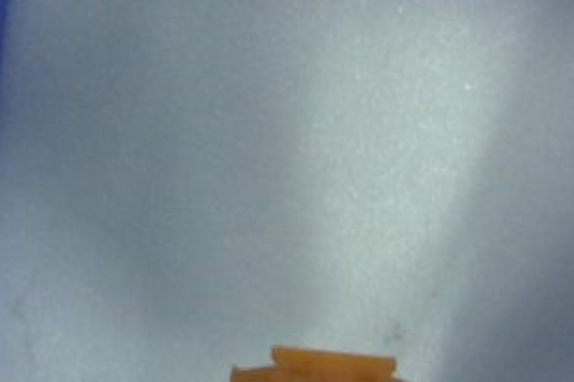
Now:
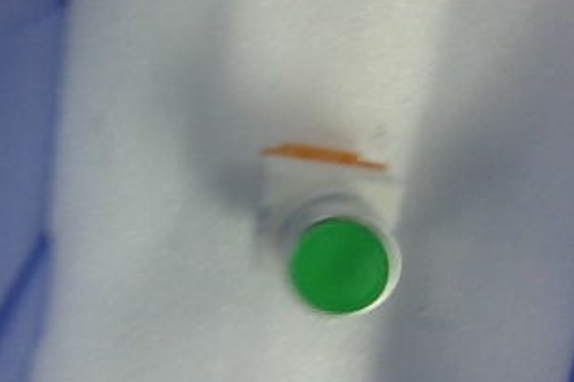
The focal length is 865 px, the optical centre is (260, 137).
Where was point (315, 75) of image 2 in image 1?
[313, 256]
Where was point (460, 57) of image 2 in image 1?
[511, 240]
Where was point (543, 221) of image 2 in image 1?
out of view
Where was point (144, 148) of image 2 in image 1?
[81, 340]
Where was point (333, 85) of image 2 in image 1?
[337, 269]
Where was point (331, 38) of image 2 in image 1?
[337, 209]
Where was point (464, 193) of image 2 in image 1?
out of view
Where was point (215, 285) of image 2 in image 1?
out of view
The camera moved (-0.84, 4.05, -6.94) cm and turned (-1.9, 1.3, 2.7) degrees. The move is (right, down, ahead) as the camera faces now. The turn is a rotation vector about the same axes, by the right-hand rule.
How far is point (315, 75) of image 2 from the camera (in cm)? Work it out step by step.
In image 1: (313, 256)
Lens distortion: small
Corrected for the turn = (313, 256) rotated by (1.9, -1.3, -2.7) degrees = (298, 225)
Shift in y = 225 - 75 = 150 px
Pixels from centre = 225 - 137 = 88 px
Depth = (focal length × move down - pixels from centre × move ahead) / shift = (865 × 4.05 - 88 × (-6.94)) / 150 = (3503.25 - (-610.72)) / 150 = 4113.97 / 150 = 27.4 cm
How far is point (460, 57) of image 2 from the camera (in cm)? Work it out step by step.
In image 1: (511, 240)
Lens distortion: small
Corrected for the turn = (511, 240) rotated by (1.9, -1.3, -2.7) degrees = (493, 199)
Shift in y = 199 - 57 = 142 px
Pixels from centre = 199 - 137 = 62 px
Depth = (focal length × move down - pixels from centre × move ahead) / shift = (865 × 4.05 - 62 × (-6.94)) / 142 = (3503.25 - (-430.28)) / 142 = 3933.53 / 142 = 27.7 cm
